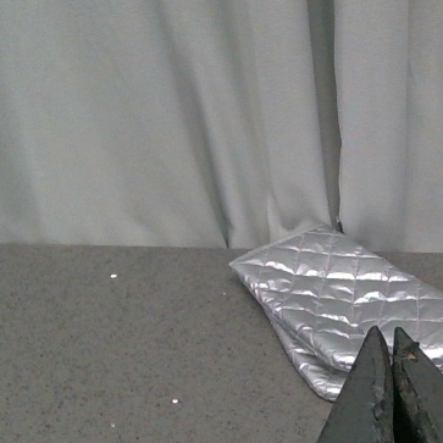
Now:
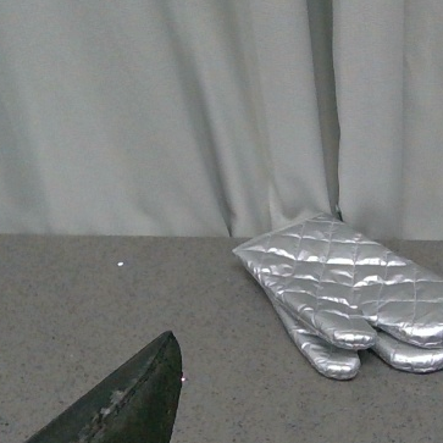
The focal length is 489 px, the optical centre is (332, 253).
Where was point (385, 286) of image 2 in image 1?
[386, 303]
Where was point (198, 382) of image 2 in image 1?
[191, 405]
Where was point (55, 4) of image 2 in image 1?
[46, 8]
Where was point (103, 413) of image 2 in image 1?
on the gripper
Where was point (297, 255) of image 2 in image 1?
[295, 269]
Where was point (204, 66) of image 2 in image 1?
[201, 73]
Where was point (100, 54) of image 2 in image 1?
[93, 60]
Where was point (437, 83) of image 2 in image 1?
[442, 92]
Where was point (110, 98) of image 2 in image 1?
[103, 105]
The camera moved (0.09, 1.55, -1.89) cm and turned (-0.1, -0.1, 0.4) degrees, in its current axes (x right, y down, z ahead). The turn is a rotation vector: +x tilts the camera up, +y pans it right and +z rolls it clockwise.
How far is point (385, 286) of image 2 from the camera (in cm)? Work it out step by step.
Same point in image 1: (386, 303)
Lens distortion: small
Without the rotation = (386, 303) rotated by (0.1, 0.1, -0.4) degrees = (387, 302)
Disparity in y = 302 - 286 = 16 px
Pixels from centre = 302 - 253 = 49 px
Depth = (focal length × move down - pixels from centre × move ahead) / disparity = (489 × 1.55 - 49 × (-1.89)) / 16 = (757.95 - (-92.61)) / 16 = 850.56 / 16 = 53.2 cm
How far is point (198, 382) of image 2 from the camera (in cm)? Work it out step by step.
Same point in image 1: (191, 405)
Lens distortion: small
Without the rotation = (191, 405) rotated by (0.1, 0.1, -0.4) degrees = (193, 405)
Disparity in y = 405 - 382 = 23 px
Pixels from centre = 405 - 253 = 152 px
Depth = (focal length × move down - pixels from centre × move ahead) / disparity = (489 × 1.55 - 152 × (-1.89)) / 23 = (757.95 - (-287.28)) / 23 = 1045.23 / 23 = 45.4 cm
